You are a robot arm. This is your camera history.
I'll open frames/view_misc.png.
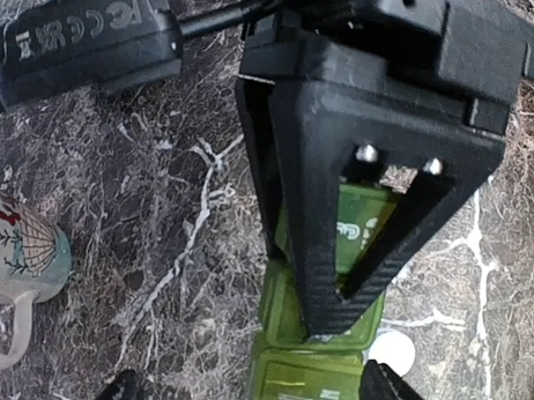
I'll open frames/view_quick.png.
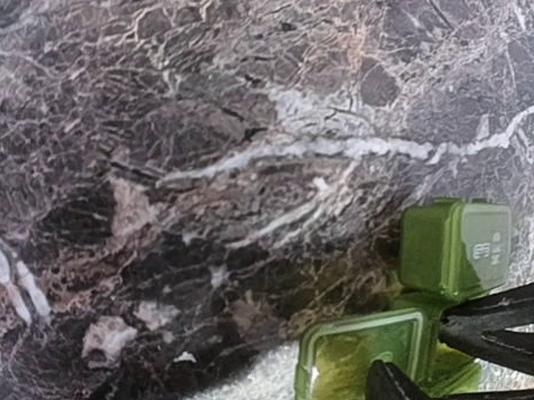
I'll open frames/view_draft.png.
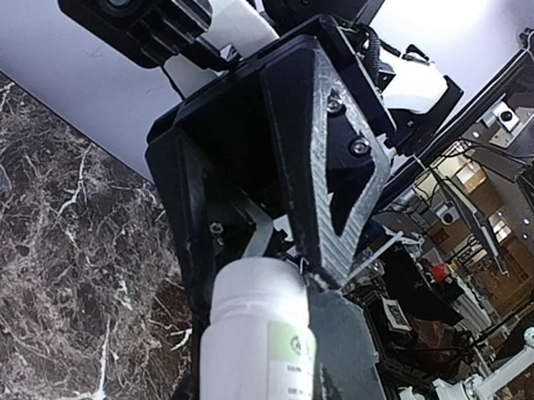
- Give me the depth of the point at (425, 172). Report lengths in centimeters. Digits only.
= 81.0
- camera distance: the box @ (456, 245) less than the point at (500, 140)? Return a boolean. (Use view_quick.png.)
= true
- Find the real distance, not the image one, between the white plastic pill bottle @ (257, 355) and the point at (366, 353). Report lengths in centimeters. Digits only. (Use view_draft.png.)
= 86.0
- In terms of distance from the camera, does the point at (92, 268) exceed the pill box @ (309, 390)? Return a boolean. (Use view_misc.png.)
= true
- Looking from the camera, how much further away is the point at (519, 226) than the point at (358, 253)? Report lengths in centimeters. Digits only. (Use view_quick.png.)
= 3.8
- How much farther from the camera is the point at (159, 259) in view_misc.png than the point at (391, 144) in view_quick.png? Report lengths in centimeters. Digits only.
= 17.1
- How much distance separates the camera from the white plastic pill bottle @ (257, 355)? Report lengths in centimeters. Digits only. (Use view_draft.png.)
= 8.1
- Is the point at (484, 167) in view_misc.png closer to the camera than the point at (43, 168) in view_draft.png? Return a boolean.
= true
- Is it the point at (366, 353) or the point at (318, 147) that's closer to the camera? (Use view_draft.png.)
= point at (318, 147)
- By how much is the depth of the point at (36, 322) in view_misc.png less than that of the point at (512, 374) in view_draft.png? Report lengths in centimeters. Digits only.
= 53.7
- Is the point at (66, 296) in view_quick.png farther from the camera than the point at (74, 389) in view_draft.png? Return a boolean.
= false
